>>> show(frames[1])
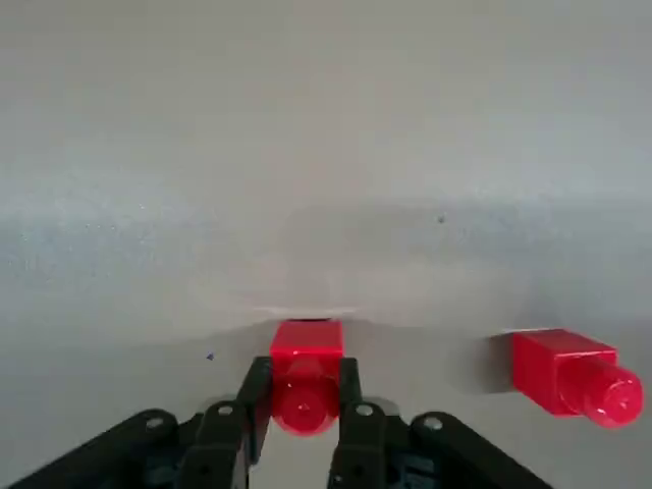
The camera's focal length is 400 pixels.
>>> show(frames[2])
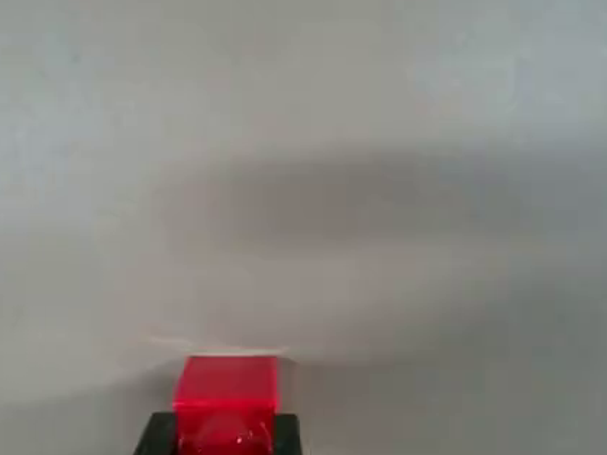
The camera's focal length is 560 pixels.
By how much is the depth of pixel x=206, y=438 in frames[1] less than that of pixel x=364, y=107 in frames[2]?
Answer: 3.6 inches
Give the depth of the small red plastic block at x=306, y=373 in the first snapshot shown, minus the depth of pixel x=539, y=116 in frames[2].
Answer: -2.0 inches
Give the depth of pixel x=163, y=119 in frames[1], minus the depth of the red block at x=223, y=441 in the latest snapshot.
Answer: 2.5 inches
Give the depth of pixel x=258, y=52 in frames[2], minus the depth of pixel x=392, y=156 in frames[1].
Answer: -1.1 inches
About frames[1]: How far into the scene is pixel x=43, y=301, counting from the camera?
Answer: about 7.8 inches
